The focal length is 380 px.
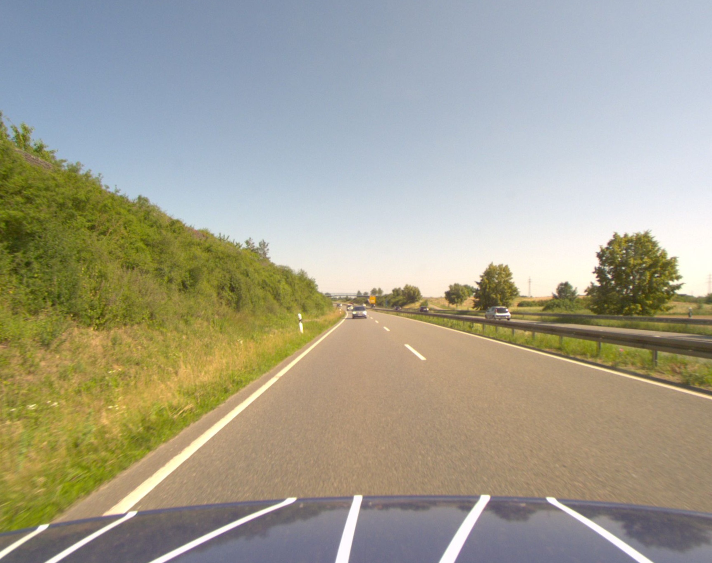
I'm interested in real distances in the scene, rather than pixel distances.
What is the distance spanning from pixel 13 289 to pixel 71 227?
3.86 meters

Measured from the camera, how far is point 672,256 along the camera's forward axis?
27.4 metres

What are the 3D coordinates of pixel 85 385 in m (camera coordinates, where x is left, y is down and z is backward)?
(5.34, 2.08, -7.36)

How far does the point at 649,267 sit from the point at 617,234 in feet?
11.4

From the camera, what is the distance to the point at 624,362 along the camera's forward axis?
31.7 feet

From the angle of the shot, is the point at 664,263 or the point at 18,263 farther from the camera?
the point at 664,263

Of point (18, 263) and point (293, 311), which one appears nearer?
point (18, 263)

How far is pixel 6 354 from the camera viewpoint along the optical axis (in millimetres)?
6788

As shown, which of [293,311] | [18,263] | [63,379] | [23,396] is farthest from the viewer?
[293,311]

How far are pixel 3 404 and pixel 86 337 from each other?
3910mm

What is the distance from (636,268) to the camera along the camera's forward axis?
103 feet

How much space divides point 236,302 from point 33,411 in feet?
48.9

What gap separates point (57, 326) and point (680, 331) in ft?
86.3

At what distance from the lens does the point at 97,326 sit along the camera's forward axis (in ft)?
32.4

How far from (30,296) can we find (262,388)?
18.8 ft

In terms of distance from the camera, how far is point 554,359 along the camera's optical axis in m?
10.1

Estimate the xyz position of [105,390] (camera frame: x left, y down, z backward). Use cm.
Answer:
(492, 217, -731)

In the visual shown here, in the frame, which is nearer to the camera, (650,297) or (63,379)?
(63,379)

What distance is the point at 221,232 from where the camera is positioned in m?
52.3

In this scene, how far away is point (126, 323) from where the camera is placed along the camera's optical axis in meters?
10.9

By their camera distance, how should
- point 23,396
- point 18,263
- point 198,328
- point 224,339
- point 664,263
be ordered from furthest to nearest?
point 664,263
point 224,339
point 198,328
point 18,263
point 23,396

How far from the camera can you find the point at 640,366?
8.64 metres

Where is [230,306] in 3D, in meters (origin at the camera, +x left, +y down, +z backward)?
(6.60, 1.39, -19.88)
